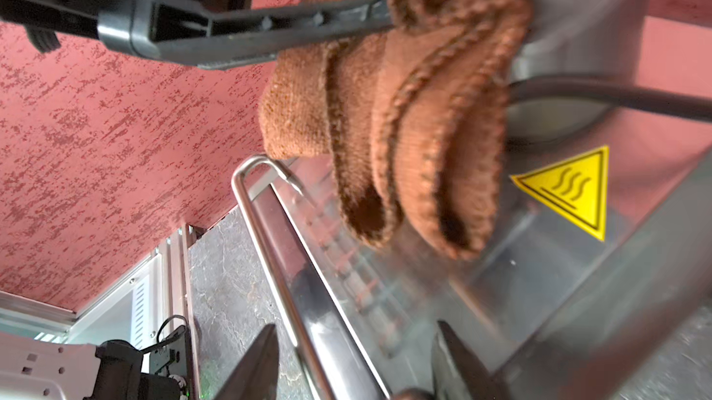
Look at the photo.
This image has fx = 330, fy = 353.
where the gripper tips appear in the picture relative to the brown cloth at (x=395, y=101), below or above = below
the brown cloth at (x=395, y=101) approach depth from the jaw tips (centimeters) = 2.7
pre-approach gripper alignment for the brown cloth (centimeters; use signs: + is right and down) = [1.2, -6.0]
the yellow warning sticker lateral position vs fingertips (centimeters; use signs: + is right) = 7.3
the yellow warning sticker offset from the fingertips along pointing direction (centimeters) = 3.4
